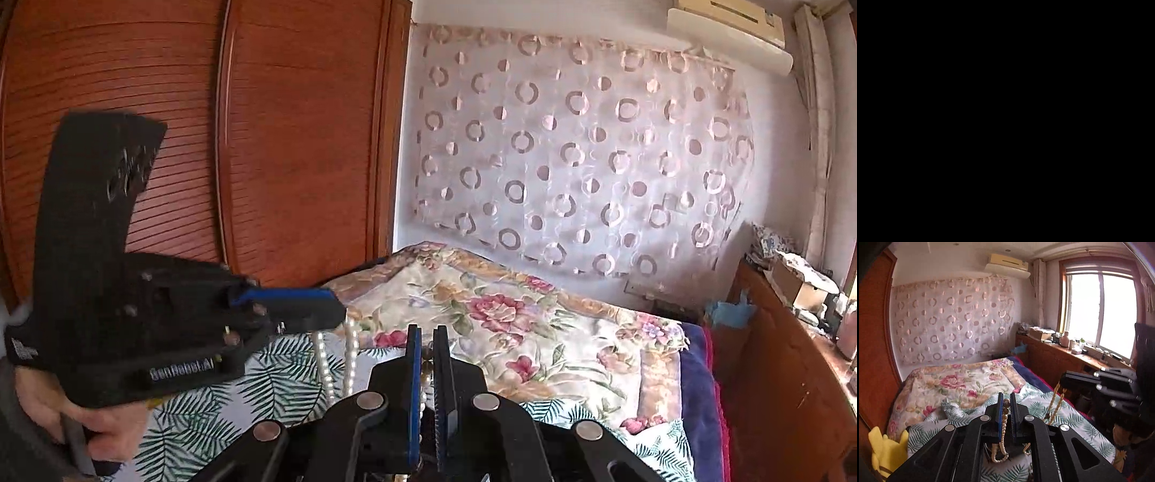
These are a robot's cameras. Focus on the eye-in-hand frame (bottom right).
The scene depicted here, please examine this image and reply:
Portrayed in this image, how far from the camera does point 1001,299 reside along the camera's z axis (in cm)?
184.4

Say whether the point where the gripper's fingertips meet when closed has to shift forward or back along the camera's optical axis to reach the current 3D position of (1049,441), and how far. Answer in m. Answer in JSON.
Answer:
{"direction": "back", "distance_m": 0.076}

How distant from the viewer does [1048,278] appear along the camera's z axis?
1.602 metres

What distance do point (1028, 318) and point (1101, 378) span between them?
2.421 m

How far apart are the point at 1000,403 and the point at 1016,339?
229.6 cm

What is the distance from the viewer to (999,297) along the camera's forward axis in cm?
181.3

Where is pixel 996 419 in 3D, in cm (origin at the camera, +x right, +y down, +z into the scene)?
(-0.7, 3.8, 7.7)

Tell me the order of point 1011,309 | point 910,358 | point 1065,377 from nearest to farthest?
point 1065,377, point 910,358, point 1011,309

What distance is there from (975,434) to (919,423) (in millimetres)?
434

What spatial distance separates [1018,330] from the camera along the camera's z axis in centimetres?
226.2

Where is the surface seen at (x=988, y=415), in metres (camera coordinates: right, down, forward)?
(-0.014, 0.036, 0.080)

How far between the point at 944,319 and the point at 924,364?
0.885 m

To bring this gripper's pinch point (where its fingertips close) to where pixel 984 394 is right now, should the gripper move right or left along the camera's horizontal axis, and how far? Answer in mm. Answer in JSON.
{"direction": "left", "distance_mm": 186}

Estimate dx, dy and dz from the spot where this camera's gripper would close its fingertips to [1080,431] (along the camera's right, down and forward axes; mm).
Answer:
(285, 211, 187)

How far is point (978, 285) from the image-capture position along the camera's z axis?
1.554 meters

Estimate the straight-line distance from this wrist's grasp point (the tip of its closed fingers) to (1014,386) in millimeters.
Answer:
932

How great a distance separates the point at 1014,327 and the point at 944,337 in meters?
1.370

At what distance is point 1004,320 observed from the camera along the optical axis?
2.055 metres

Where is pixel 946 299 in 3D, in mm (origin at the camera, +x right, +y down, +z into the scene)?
(-999, -1130, 1430)

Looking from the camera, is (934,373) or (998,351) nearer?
(934,373)

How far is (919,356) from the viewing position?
5.230 ft

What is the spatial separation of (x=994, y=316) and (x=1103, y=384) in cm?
210.1

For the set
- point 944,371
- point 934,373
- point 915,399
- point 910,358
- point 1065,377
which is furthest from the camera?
point 910,358

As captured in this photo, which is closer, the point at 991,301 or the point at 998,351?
the point at 991,301

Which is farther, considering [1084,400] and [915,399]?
[1084,400]

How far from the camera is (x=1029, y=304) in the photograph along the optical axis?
2.120 m

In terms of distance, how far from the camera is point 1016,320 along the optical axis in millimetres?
2178
